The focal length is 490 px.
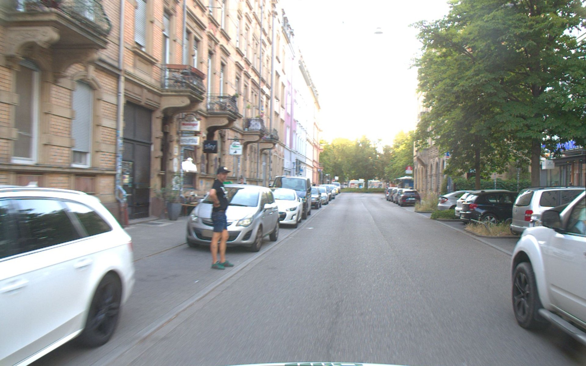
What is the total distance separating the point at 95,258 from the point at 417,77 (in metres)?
24.7

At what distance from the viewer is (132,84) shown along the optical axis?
1532 centimetres

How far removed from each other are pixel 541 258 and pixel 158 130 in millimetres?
14636

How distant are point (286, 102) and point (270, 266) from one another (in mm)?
41729

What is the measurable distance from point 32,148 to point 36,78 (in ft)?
4.83

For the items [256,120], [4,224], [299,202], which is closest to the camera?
[4,224]

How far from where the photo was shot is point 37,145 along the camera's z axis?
11129mm

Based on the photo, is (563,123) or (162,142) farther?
(162,142)

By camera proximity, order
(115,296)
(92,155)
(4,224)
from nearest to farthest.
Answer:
(4,224)
(115,296)
(92,155)

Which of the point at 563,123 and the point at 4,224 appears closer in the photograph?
the point at 4,224

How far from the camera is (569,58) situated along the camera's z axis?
15799 mm

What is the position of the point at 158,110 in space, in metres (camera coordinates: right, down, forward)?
(-4.96, -2.36, 17.61)

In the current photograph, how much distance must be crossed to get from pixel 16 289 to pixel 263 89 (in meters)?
34.4

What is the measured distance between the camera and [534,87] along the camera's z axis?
1755cm

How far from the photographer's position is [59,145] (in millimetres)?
11595

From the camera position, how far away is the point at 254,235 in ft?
36.4

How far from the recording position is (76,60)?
1132 centimetres

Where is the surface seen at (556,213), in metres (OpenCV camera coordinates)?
(2.54, 0.31, 4.84)

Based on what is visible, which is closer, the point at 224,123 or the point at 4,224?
the point at 4,224

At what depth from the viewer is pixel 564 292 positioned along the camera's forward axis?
489 cm

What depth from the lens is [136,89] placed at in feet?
50.9

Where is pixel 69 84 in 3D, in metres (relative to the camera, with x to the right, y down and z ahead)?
(-5.52, -2.21, 11.90)

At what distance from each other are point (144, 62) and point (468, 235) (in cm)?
1232
